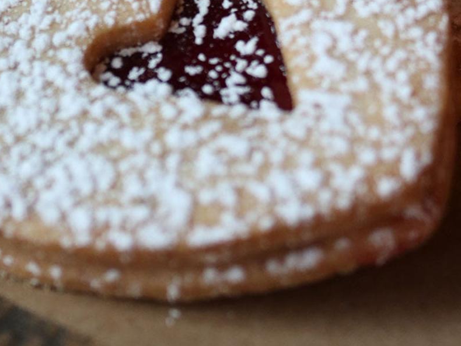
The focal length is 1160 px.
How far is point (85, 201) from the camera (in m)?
0.126
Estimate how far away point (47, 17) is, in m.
0.142
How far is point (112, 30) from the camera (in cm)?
14.0
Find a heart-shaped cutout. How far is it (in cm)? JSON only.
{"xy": [209, 52], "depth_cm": 14.0}
